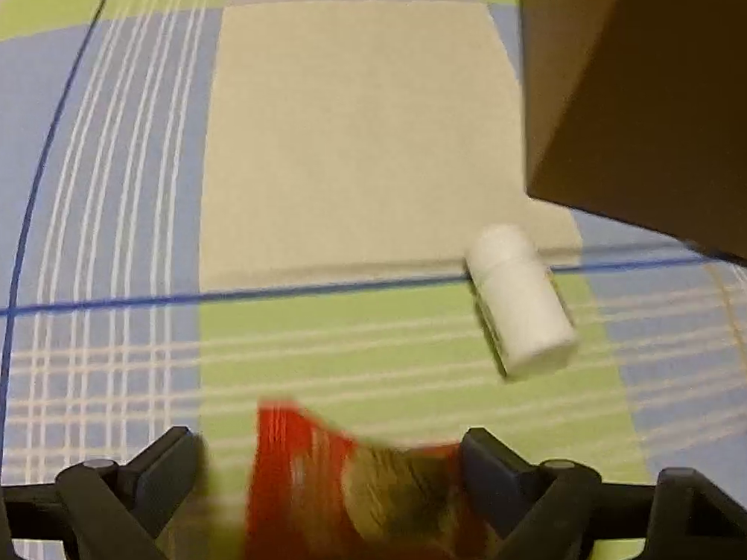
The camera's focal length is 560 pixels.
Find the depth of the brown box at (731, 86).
Looking through the camera, the brown box at (731, 86) is about 0.132 m away.

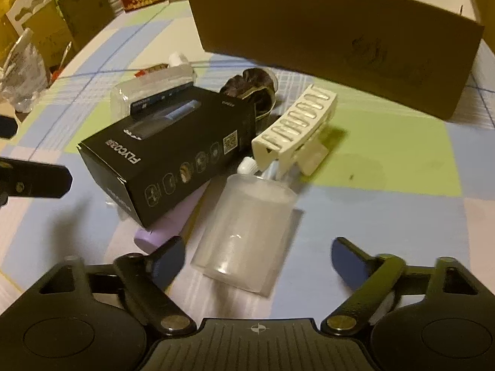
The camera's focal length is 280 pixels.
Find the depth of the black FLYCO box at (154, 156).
Looking through the camera, the black FLYCO box at (154, 156) is about 0.170 m away.

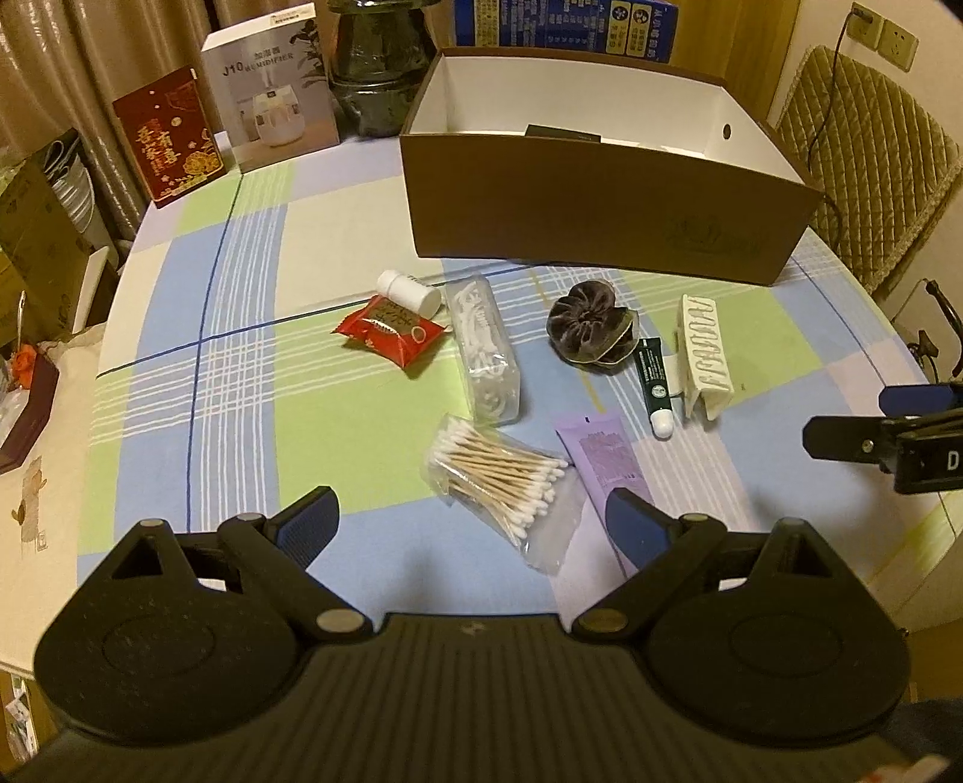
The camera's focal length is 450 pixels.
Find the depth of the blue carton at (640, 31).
Looking through the camera, the blue carton at (640, 31) is about 0.397 m away.

